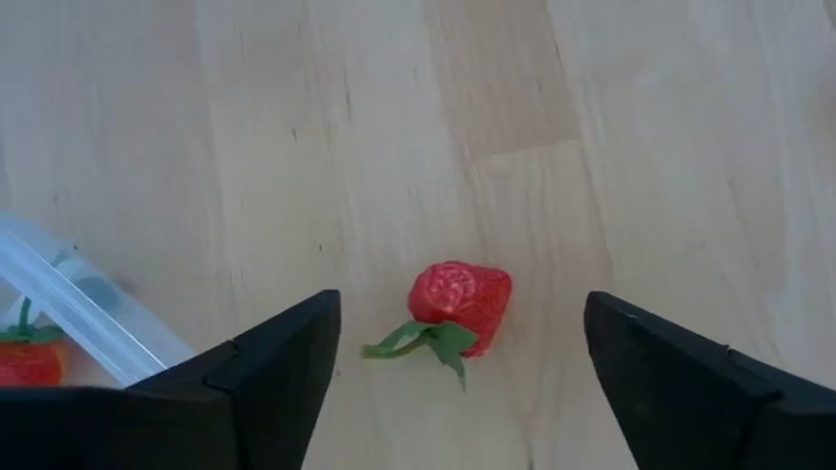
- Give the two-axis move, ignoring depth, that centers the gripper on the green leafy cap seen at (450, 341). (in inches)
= left by 0.0 and down by 0.8
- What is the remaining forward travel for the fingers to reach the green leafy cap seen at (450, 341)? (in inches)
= 0.7
